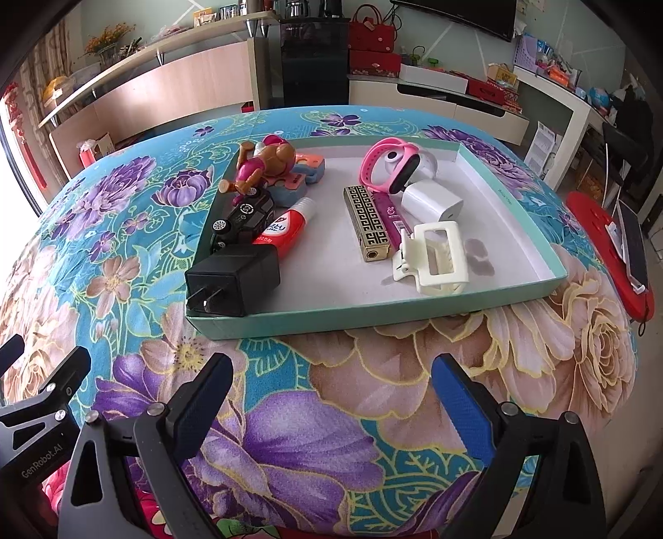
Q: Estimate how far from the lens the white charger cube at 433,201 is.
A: about 7.6 in
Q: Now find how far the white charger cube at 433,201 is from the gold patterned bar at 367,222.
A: about 2.4 in
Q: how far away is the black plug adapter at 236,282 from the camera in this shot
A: about 4.8 in
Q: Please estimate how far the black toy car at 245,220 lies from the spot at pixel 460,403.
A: about 7.0 in
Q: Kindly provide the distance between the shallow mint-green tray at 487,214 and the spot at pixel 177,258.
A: about 12.2 in
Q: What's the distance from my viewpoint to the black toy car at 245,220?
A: about 7.1 in
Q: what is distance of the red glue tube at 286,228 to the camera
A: about 7.3 in
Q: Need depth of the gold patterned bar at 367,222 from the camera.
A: about 7.6 in
